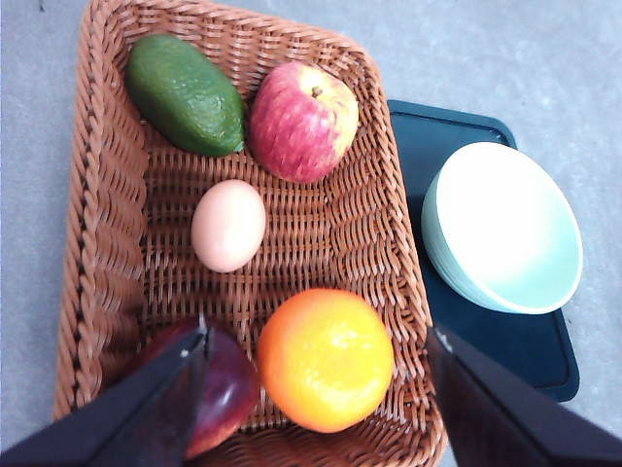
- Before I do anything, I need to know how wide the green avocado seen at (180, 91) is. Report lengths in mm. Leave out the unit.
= 54
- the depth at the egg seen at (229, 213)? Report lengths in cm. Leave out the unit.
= 25.9
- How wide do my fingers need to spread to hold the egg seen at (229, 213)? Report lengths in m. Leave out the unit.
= 0.043
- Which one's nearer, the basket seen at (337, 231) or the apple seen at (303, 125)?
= apple
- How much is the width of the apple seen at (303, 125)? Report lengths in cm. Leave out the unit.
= 6.7
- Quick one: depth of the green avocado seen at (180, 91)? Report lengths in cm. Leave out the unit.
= 26.1
